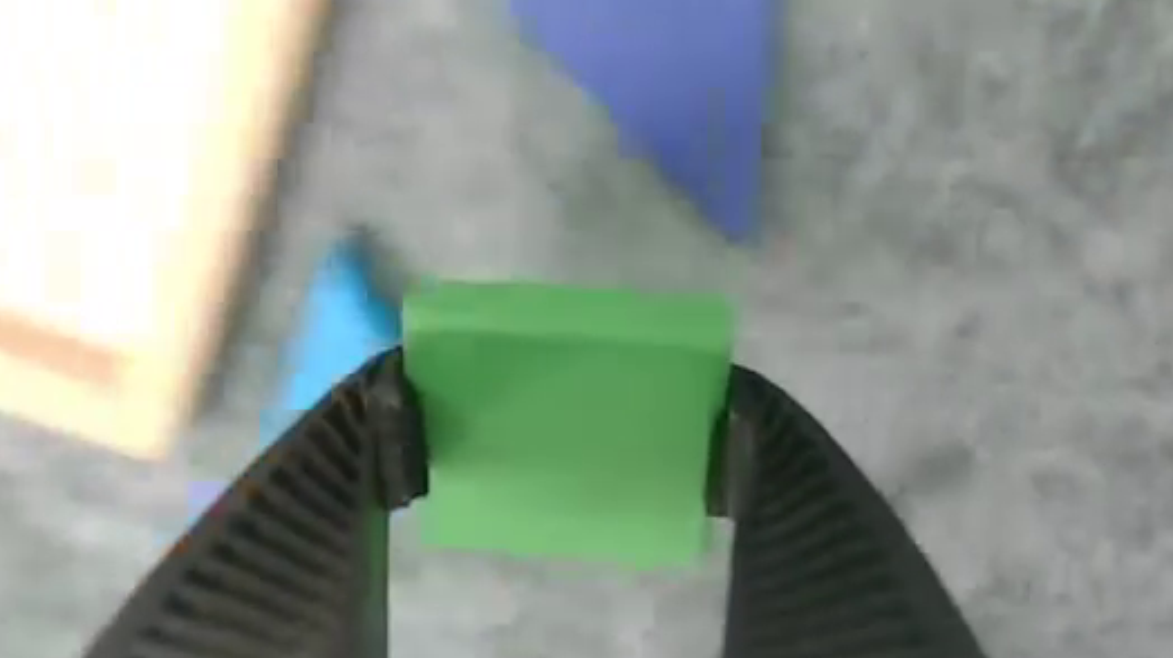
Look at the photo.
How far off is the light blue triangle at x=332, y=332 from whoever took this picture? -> about 14.3 centimeters
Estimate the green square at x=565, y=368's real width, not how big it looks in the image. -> about 3.6 centimeters
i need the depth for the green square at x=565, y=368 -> about 11.6 centimeters
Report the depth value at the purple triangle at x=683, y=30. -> about 12.7 centimeters
